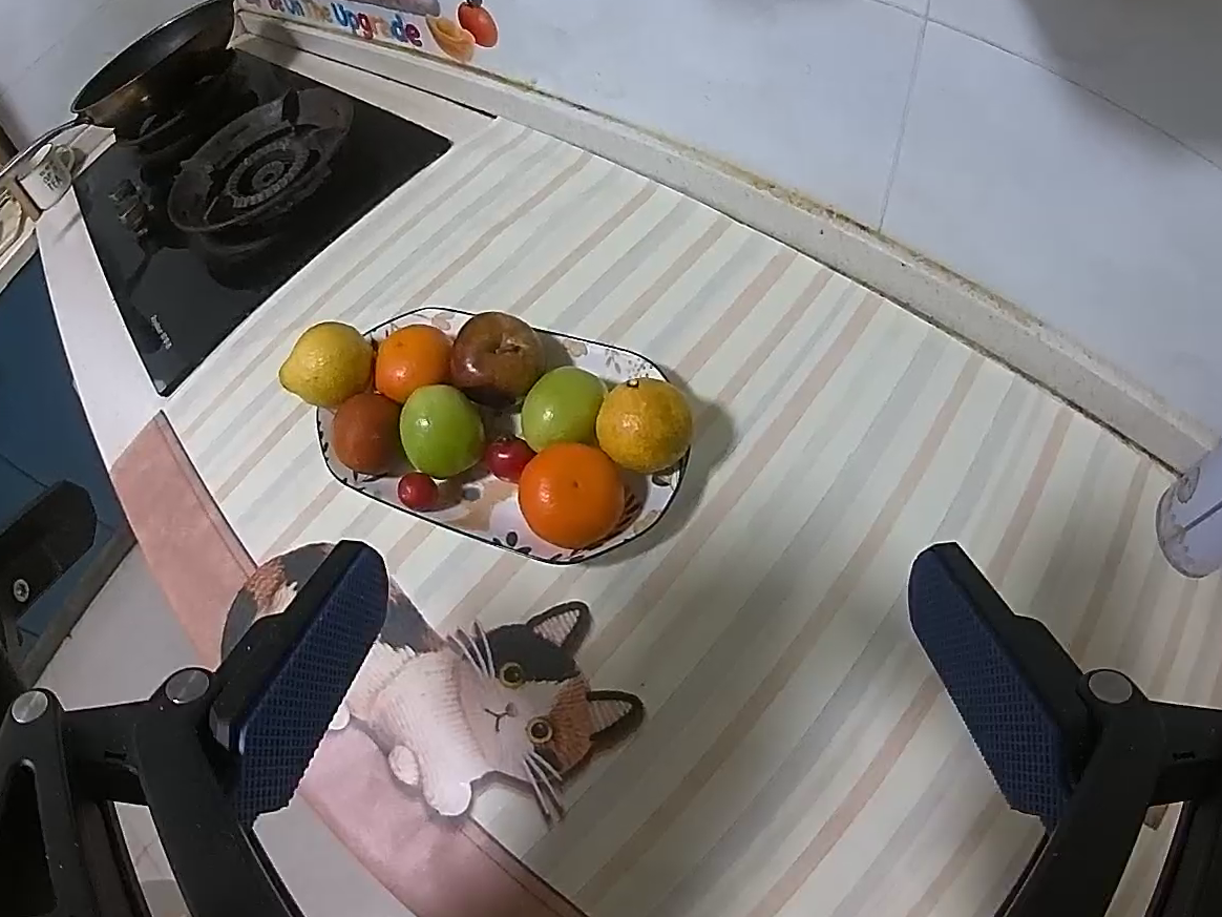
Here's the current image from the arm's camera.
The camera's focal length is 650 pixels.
Query: The dark apple width (inches)?
Result: 2.4 inches
Query: Any idea how far the worktop @ x=861, y=492 is from the dark apple @ x=499, y=357 (inches)?
Result: 10.0 inches
Query: Along the viewing direction, how far away is the worktop (inches)?
Result: 16.0 inches
